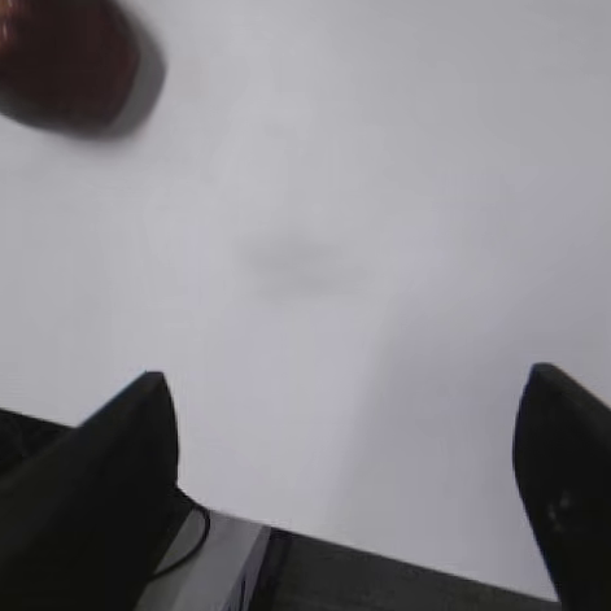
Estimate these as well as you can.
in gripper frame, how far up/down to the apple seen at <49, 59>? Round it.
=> Up: 5 cm
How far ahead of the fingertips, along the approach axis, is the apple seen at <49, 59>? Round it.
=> 17 cm
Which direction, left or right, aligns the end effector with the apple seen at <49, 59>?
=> Left
